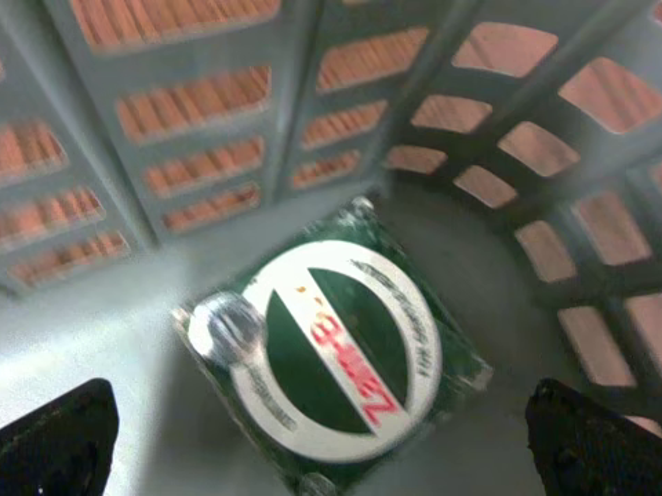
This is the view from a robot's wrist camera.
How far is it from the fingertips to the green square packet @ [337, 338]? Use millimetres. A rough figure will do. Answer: ~29 mm
